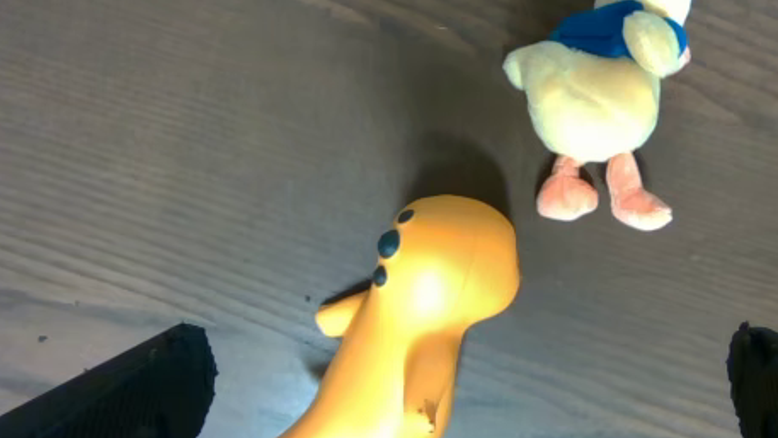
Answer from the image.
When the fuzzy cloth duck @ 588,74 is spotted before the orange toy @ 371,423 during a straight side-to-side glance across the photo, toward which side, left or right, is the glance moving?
left
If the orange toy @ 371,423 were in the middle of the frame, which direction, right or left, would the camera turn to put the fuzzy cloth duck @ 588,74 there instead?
right
